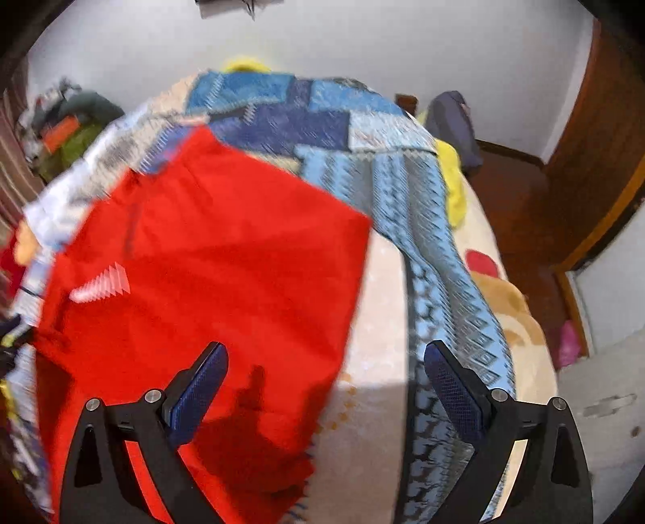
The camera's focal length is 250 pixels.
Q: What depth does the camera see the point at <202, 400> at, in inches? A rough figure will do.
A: That's 3 in.
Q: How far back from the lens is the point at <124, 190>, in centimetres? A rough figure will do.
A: Looks like 26 cm.
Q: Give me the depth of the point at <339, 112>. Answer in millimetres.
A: Maybe 362 mm.
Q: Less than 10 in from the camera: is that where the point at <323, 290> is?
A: Yep.
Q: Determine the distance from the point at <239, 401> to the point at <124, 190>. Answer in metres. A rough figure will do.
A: Straight line: 0.34 m.
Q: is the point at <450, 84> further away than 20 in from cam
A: Yep.
